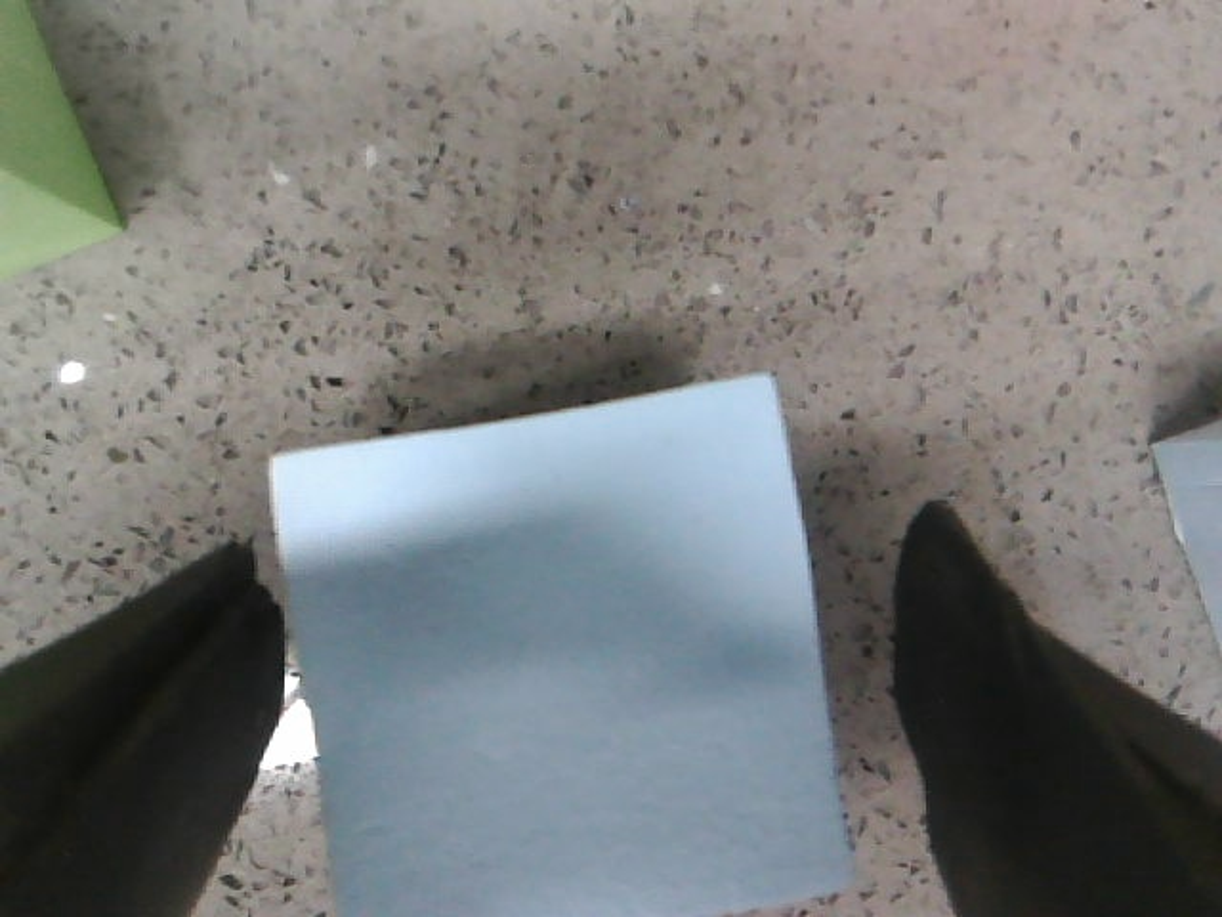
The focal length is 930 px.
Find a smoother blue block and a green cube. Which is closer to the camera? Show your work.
Smoother blue block: at (554, 610), depth ≈ 10.3 cm
Green cube: at (58, 209), depth ≈ 14.2 cm
Comparison: 10.3 < 14.2
Closer to the camera: smoother blue block
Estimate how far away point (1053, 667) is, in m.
0.078
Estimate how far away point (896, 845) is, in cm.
16.6
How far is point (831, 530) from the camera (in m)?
0.167
